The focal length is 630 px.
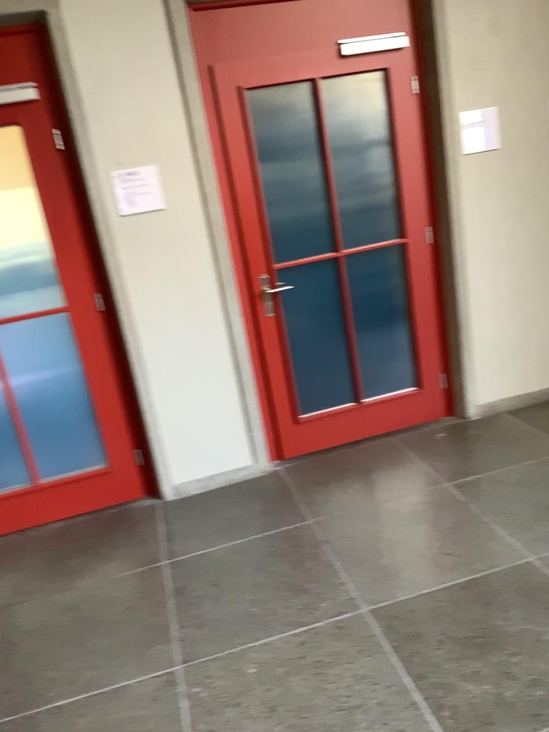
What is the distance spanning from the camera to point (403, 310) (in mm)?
3599

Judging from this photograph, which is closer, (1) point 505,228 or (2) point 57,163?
(2) point 57,163

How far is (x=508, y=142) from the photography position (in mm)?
3438

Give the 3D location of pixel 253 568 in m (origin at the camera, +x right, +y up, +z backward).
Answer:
(-0.09, -0.85, -2.64)

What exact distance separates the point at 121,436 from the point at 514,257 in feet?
7.99

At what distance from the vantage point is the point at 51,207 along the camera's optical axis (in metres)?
3.00

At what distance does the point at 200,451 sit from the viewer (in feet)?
11.2

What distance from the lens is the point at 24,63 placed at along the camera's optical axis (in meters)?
2.85

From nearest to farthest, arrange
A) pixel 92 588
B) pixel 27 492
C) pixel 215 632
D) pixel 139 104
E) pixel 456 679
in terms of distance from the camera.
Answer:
pixel 456 679
pixel 215 632
pixel 92 588
pixel 139 104
pixel 27 492

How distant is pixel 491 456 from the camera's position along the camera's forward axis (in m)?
3.25

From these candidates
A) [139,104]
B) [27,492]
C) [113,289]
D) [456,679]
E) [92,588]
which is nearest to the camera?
[456,679]

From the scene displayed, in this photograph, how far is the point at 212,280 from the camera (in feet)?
10.5

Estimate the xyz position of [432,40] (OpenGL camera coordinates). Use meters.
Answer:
(0.81, 1.66, -3.19)

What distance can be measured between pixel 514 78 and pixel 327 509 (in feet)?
8.16

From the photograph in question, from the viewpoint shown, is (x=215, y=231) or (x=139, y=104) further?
(x=215, y=231)

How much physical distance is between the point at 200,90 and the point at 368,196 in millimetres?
1078

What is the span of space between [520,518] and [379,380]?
1.21 meters

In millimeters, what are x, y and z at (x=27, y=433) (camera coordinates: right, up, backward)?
(-1283, -351, -3255)

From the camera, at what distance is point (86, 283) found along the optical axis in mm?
3123

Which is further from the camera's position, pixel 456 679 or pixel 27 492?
pixel 27 492

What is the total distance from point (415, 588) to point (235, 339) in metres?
1.55

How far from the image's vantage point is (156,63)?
9.49 ft

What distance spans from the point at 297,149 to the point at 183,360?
125 centimetres
